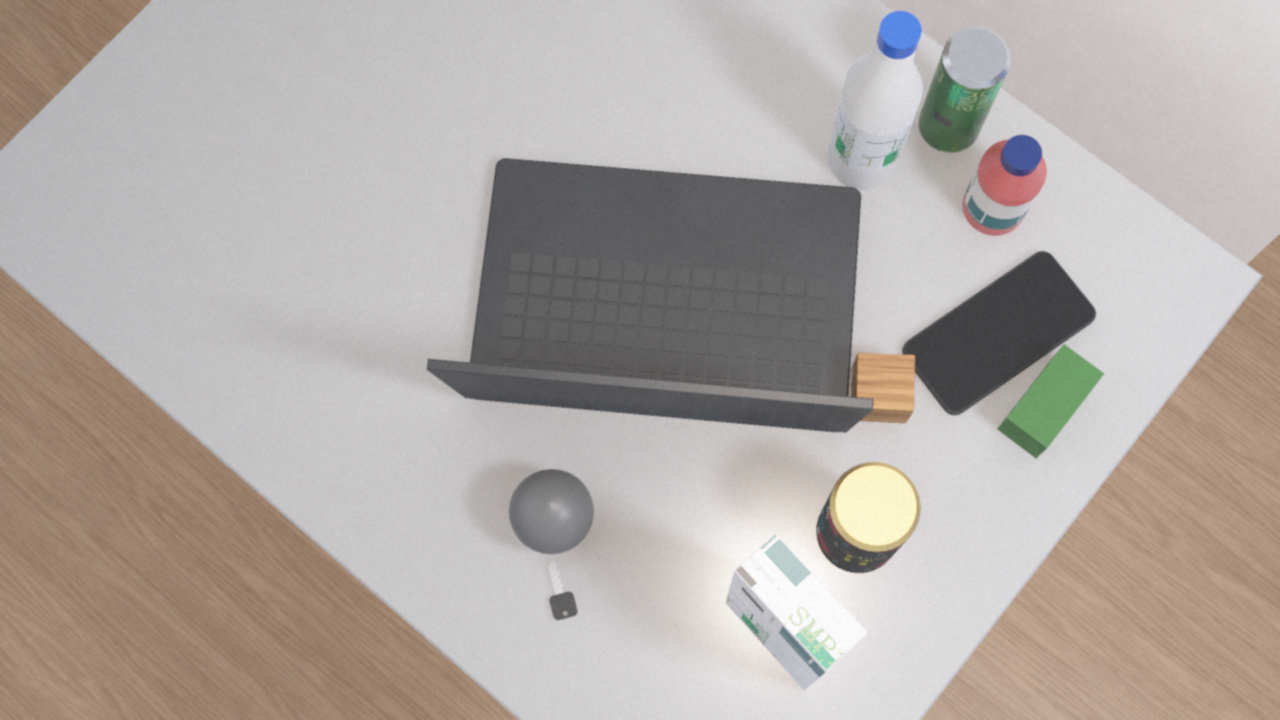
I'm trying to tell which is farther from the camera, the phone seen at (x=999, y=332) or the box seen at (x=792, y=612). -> The phone.
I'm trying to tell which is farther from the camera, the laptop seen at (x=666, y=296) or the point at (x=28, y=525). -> The point at (x=28, y=525).
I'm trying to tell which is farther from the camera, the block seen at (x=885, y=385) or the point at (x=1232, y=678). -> The point at (x=1232, y=678).
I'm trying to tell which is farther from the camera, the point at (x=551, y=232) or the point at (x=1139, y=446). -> The point at (x=1139, y=446).
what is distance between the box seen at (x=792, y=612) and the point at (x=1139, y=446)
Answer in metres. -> About 1.11m.
